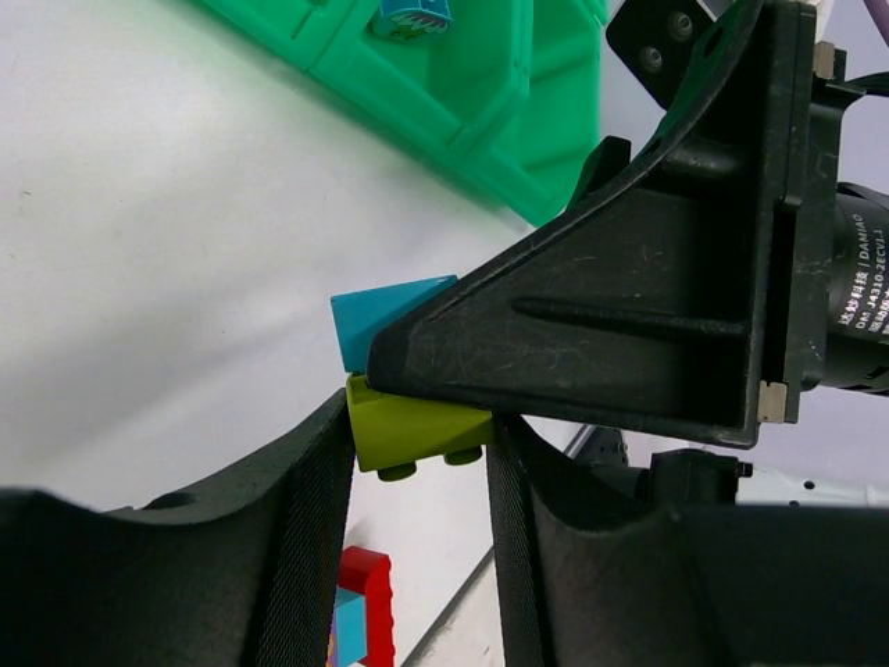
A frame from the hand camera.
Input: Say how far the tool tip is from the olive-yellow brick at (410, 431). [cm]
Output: I estimate 2.9 centimeters.
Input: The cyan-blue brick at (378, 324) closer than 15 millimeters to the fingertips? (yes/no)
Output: no
